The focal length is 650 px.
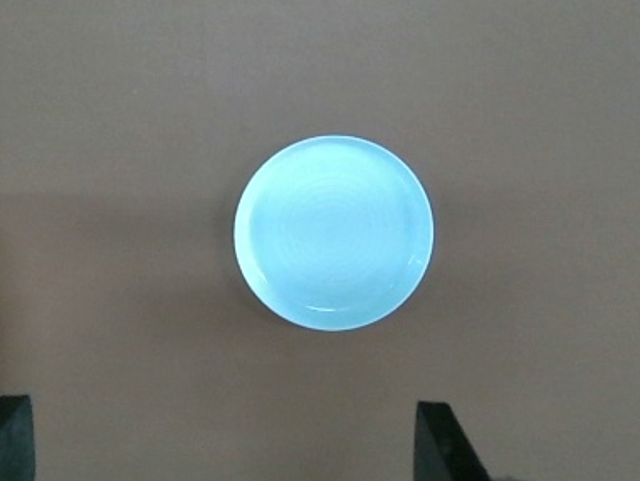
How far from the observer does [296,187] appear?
0.607 m

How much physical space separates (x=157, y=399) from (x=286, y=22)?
1.263ft

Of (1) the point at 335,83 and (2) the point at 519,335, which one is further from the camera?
(2) the point at 519,335

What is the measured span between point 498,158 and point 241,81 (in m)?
0.251

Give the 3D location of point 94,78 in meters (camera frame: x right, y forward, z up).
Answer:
(-0.209, 0.579, 0.150)

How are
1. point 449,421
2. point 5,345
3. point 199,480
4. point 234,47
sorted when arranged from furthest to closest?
1. point 199,480
2. point 5,345
3. point 234,47
4. point 449,421

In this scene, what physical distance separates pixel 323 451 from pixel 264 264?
0.200m

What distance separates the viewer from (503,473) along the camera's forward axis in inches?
26.92

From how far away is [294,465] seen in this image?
0.671 metres

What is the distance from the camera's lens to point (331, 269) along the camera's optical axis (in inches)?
24.65

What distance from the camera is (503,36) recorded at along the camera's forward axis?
23.35 inches

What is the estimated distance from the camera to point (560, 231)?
63.5 centimetres

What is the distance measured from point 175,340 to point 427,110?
12.86 inches

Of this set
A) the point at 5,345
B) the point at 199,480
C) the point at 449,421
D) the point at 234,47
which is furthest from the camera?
the point at 199,480

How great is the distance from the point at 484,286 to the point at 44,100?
1.486ft

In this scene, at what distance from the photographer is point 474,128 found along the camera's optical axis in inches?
24.02

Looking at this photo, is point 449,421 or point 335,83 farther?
point 335,83

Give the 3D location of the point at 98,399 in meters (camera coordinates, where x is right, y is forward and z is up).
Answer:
(-0.220, 0.645, -0.157)

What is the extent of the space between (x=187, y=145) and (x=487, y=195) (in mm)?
287

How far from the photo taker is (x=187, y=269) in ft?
2.044

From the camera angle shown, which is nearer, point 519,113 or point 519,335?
point 519,113

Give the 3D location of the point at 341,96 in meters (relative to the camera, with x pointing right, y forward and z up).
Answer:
(0.020, 0.597, 0.133)

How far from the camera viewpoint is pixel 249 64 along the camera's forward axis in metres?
0.585
